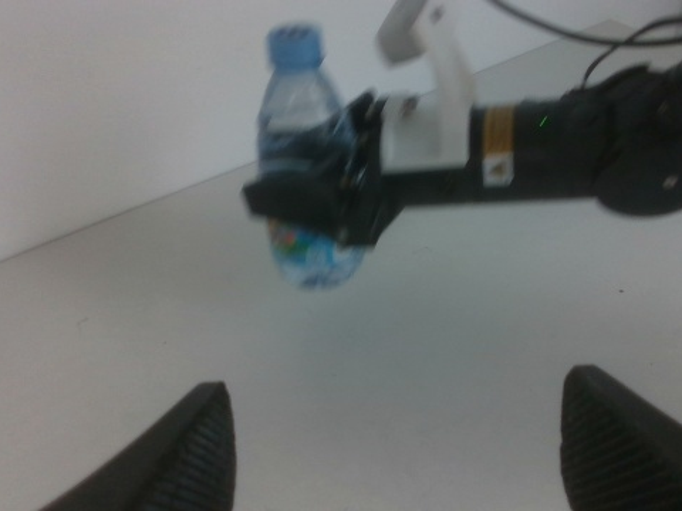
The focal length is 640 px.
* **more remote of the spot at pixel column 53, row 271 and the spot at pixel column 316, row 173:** The spot at pixel column 53, row 271.
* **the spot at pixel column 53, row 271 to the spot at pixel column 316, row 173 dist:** 331 millimetres.
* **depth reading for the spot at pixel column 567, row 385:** 111 millimetres.
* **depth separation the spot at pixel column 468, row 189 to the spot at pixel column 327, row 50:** 288 millimetres.
